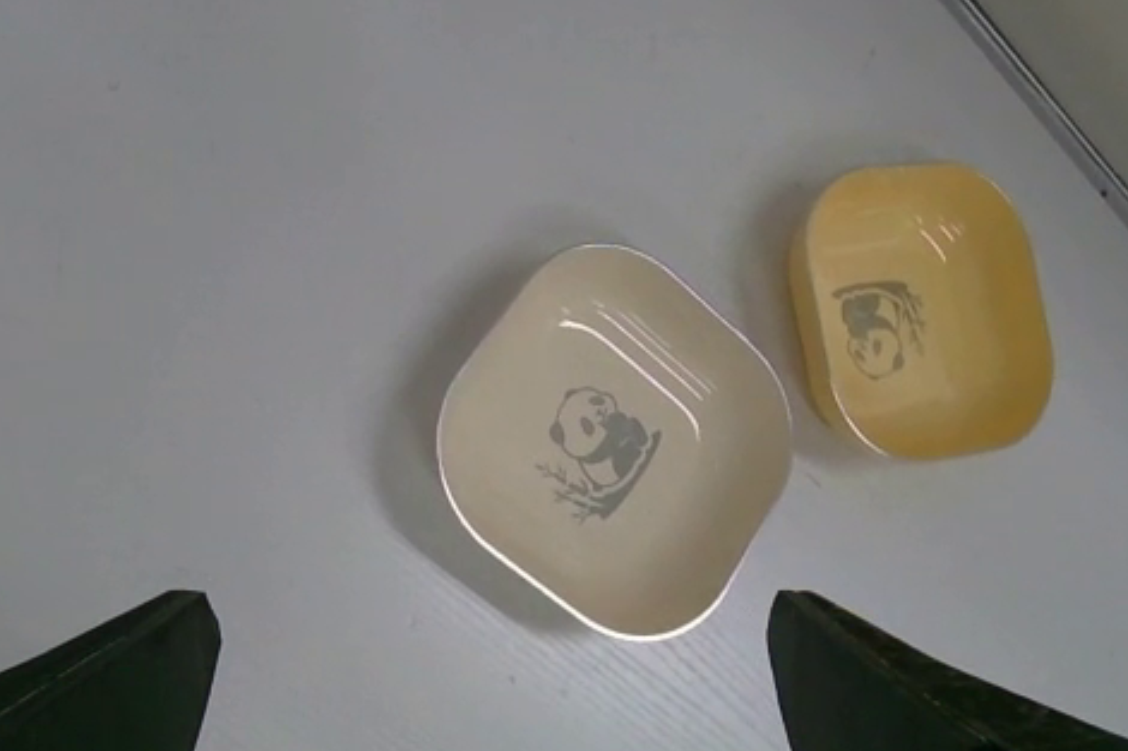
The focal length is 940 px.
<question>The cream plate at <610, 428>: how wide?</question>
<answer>14.0 cm</answer>
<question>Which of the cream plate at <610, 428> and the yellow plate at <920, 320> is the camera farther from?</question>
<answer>The yellow plate</answer>
